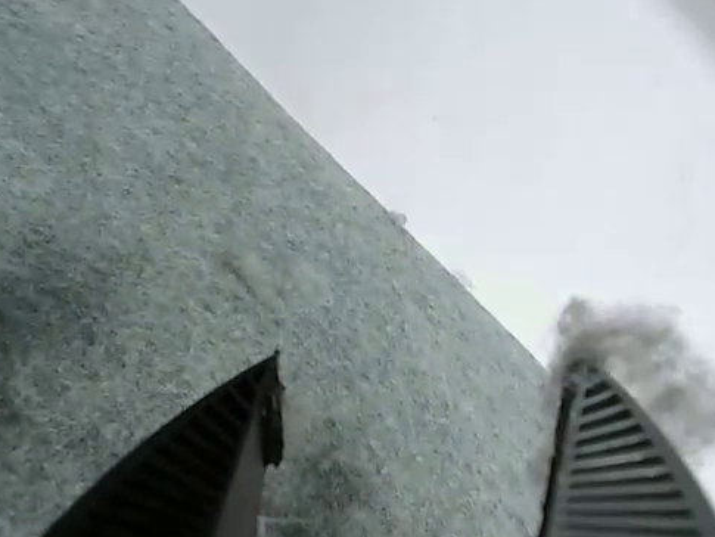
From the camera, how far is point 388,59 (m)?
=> 0.410 m or so.
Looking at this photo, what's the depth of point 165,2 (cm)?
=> Its depth is about 41.8 cm.
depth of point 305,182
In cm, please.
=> Its depth is about 39.4 cm.
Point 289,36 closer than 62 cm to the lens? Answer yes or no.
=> Yes.
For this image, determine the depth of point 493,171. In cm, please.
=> Roughly 42.0 cm.
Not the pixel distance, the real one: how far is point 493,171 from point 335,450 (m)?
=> It's about 0.224 m.
